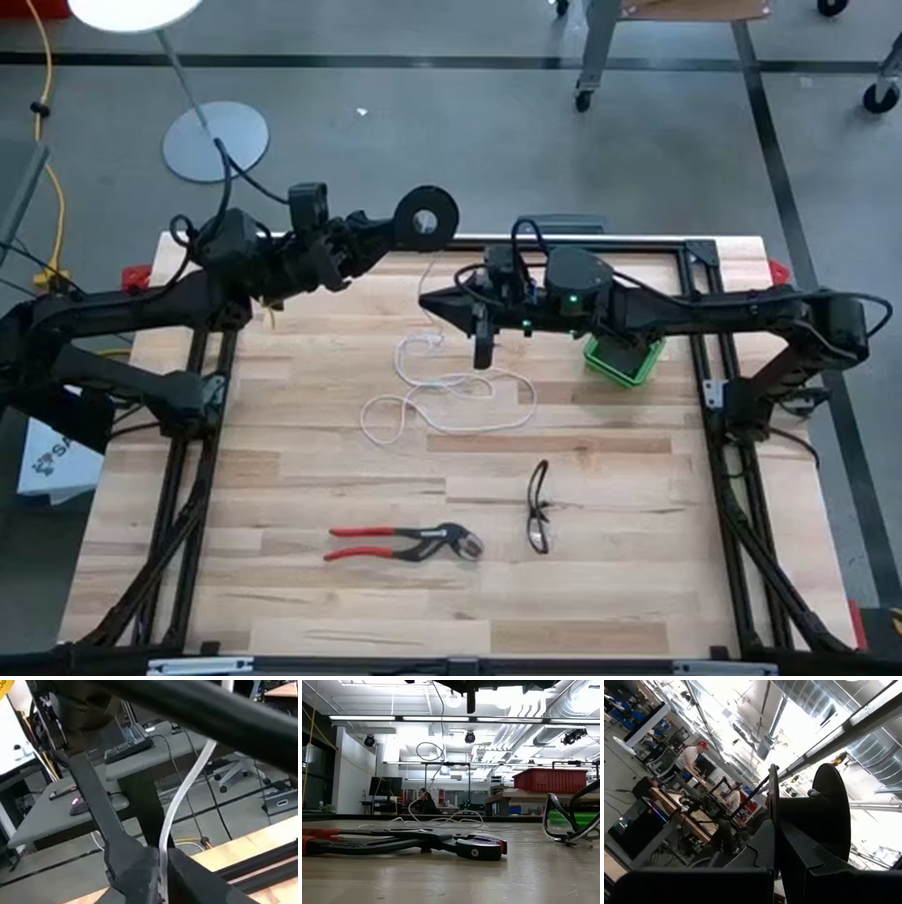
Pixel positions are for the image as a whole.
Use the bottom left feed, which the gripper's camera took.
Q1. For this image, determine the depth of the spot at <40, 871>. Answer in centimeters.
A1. Estimated at 273 cm.

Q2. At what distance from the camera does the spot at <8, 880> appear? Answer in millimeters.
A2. Estimated at 2804 mm.

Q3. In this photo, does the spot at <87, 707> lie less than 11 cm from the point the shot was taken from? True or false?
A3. false

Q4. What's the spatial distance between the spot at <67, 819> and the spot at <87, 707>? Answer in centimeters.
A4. That's roughly 68 cm.

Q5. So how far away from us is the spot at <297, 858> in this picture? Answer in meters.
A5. It's 0.60 m away.

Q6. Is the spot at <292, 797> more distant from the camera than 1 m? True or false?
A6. true

